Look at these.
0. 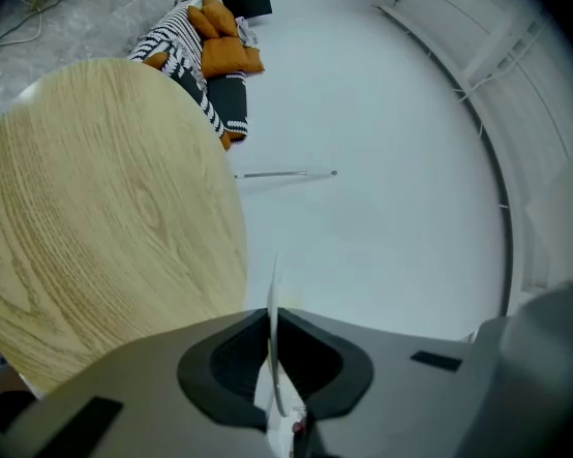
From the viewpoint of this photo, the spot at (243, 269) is 45.8 centimeters away.
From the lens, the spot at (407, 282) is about 74.5 centimeters away.
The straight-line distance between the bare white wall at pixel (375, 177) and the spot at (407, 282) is 62.2 centimeters.
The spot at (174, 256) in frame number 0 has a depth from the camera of 18.9 centimeters.
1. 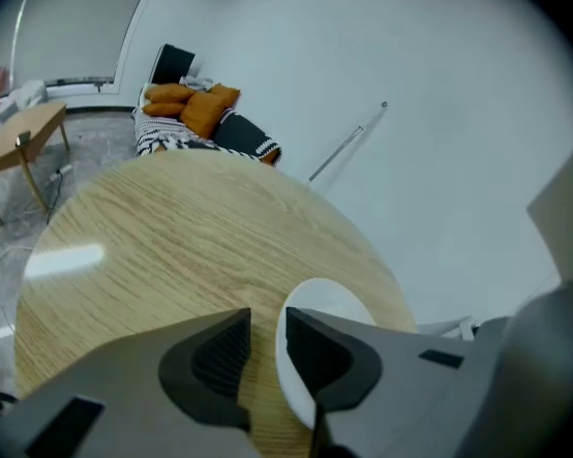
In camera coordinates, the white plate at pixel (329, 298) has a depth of 15.2 centimeters.
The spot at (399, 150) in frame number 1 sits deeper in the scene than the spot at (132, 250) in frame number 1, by 46.7 centimeters.
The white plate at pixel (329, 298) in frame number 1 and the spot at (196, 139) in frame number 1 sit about 123.2 centimeters from each other.
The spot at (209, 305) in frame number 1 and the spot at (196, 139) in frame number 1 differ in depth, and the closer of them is the spot at (209, 305) in frame number 1.
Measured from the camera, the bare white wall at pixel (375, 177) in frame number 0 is 80.3 centimeters away.
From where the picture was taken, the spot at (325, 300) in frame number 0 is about 78.5 centimeters away.
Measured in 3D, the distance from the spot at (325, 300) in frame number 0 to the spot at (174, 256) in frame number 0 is 78.1 centimeters.
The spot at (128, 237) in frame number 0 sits 11.7 centimeters from the camera.
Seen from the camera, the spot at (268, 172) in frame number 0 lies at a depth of 86.3 centimeters.
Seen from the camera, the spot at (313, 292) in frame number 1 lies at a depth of 14.7 centimeters.
